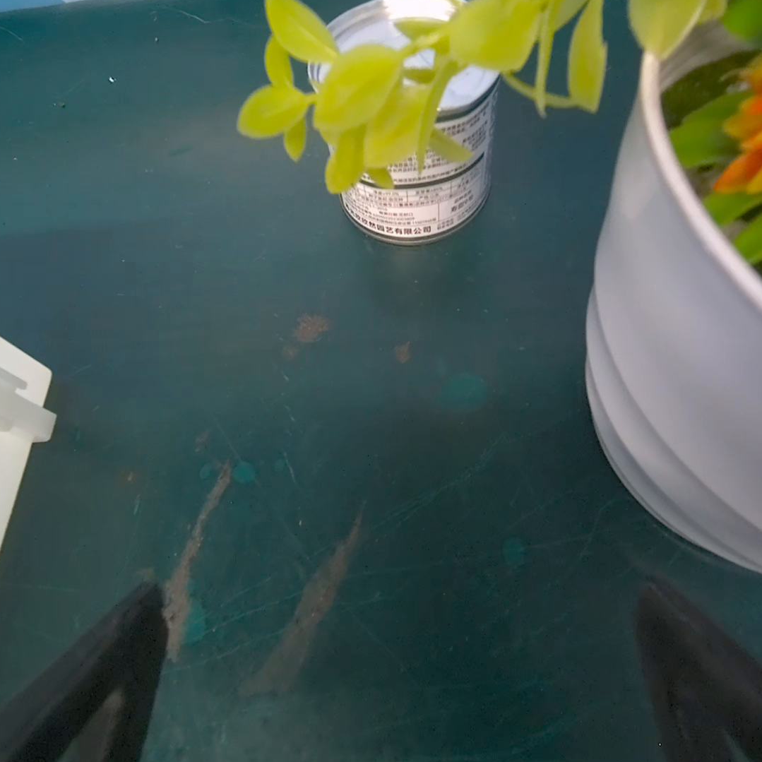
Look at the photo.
lateral gap from the jaws to the flower pot at (x=735, y=460) - right 6.2 centimeters
the tin at (x=412, y=188) horizontal side vs hand - right
gripper line to the tin at (x=412, y=188), vertical (wrist cam) - up 5.1 centimeters
end effector approach offset of the tin at (x=412, y=188) - 13.8 centimeters
Up/down to aim the fingers at the flower pot at (x=735, y=460) (camera frame) - up
